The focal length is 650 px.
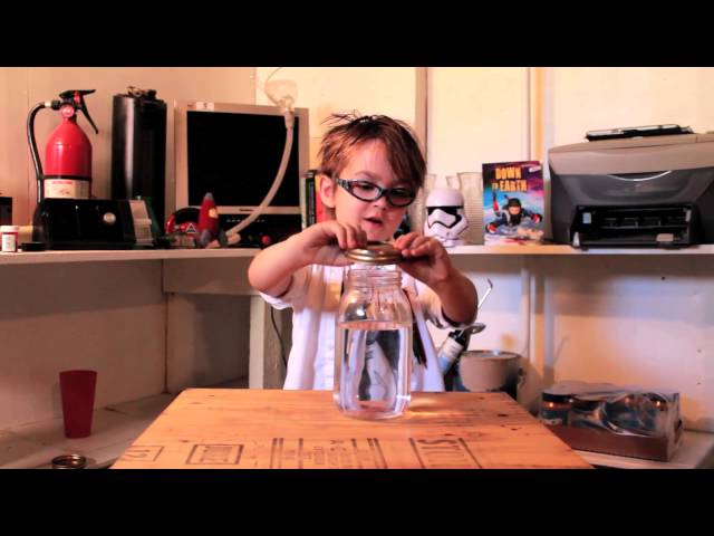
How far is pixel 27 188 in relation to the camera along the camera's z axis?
174 cm

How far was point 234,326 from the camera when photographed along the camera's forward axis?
2508 millimetres

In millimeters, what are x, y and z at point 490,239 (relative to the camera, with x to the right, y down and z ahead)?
(382, -82, 1857)

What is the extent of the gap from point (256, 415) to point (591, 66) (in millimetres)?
1568

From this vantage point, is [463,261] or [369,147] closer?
[369,147]

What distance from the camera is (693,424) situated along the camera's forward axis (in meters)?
1.79

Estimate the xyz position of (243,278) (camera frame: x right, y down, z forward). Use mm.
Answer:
(-347, 32, 1983)

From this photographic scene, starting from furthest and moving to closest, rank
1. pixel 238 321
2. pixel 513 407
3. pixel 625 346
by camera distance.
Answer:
1. pixel 238 321
2. pixel 625 346
3. pixel 513 407

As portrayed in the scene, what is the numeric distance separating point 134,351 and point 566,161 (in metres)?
1.44

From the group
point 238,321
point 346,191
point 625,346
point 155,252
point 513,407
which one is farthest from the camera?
point 238,321

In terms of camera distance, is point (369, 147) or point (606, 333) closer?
point (369, 147)

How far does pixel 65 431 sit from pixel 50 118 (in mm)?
849

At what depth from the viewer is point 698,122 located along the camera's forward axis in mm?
1742

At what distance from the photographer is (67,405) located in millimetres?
1657

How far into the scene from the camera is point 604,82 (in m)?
1.88

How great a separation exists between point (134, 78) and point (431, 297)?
1414mm

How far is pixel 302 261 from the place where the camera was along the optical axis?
0.91m

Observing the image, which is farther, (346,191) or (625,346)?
(625,346)

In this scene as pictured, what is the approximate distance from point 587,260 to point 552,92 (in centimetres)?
52

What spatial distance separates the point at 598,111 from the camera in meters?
1.90

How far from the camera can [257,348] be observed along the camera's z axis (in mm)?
1951

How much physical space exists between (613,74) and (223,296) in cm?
152

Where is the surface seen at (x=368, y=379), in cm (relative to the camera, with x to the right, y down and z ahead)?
(1, 12, 68)
